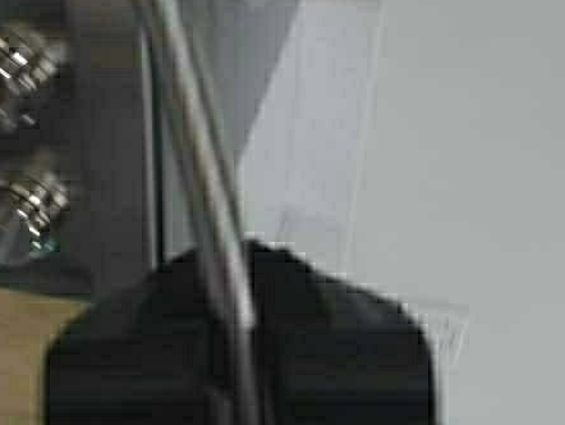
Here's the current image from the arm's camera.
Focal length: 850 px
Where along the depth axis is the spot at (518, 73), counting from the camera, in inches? Roughly 39.2 in.
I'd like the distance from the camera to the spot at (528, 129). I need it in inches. Roughly 40.7 in.
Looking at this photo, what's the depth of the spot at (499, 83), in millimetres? Roughly 1008 mm.
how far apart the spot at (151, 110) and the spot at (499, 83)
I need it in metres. Roughly 0.712 m.
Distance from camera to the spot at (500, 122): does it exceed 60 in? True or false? False.
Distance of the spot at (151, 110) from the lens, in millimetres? Roughly 378 mm.
